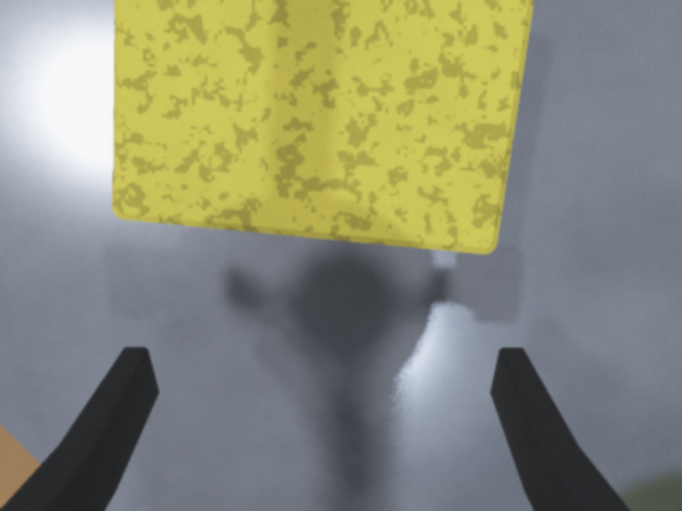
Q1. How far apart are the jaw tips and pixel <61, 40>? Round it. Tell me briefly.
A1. Distance from the fingertips to pixel <61, 40>: 13 cm.

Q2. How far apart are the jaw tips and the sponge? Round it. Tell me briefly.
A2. Distance from the fingertips to the sponge: 6 cm.

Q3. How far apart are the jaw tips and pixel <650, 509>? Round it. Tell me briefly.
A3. Distance from the fingertips to pixel <650, 509>: 14 cm.

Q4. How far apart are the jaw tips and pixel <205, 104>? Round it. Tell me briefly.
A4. Distance from the fingertips to pixel <205, 104>: 7 cm.

